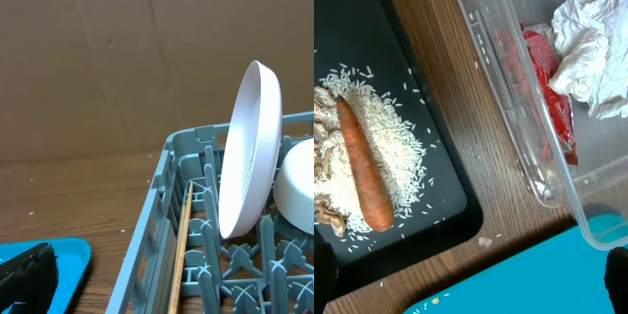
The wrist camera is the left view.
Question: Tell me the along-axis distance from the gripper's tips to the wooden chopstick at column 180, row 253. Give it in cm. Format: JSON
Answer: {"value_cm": 16.4}

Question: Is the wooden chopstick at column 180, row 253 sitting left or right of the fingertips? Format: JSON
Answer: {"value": "left"}

